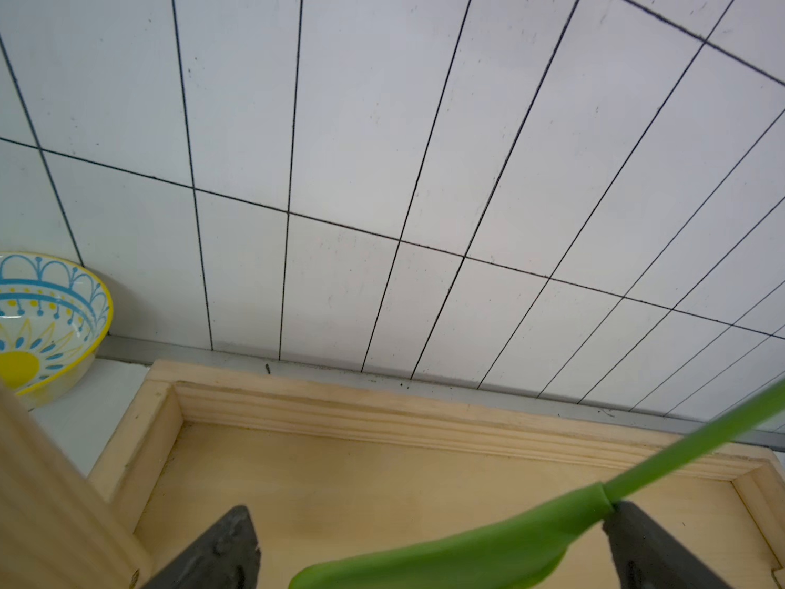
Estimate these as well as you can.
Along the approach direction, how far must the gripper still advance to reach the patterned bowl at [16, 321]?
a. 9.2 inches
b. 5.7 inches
b. 5.7 inches
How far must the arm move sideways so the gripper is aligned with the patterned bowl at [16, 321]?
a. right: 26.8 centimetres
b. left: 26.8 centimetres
b. left: 26.8 centimetres
